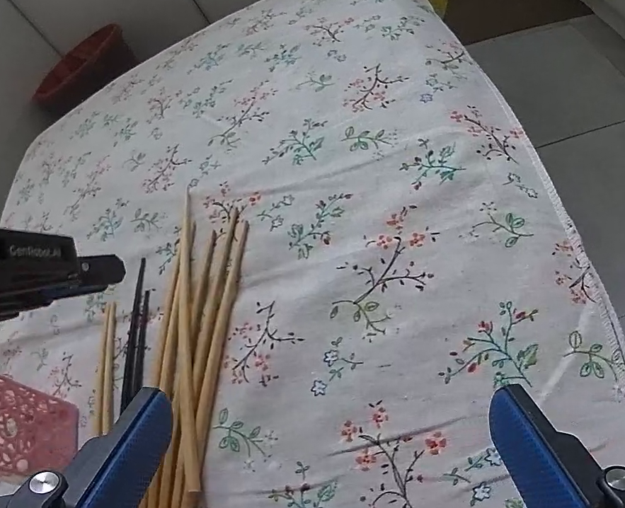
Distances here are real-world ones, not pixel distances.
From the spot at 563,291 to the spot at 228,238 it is 22 centimetres.
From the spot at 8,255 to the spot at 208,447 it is 16 centimetres.
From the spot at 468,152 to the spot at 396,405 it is 16 centimetres.
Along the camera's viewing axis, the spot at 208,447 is 24 centimetres out.
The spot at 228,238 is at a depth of 31 centimetres.
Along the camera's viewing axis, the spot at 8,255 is 15 centimetres out.
